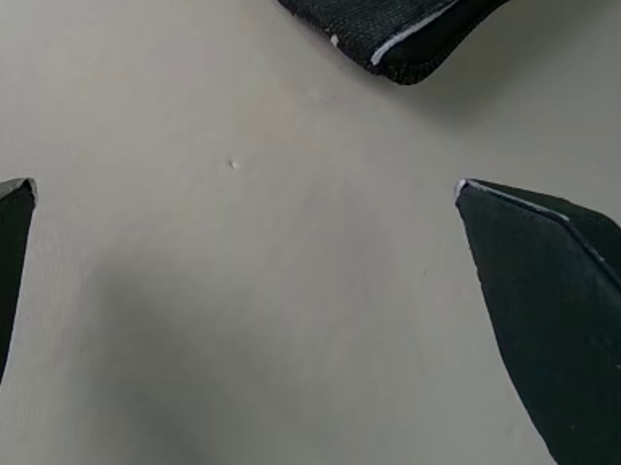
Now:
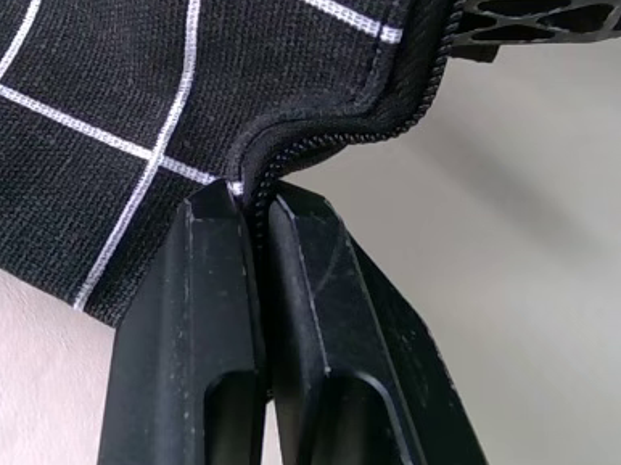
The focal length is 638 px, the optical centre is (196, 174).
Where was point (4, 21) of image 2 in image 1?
out of view
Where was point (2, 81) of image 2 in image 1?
out of view
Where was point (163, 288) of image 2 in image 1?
on the gripper
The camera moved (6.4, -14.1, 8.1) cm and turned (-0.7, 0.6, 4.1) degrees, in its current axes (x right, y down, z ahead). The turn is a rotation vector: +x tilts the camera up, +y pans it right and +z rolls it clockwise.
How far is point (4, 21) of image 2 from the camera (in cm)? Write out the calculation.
Same point in image 1: out of view, so can't triangulate
Depth by eye ≈ 12.8 cm
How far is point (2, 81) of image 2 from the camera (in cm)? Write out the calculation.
Same point in image 1: out of view, so can't triangulate
Depth by eye ≈ 12.6 cm
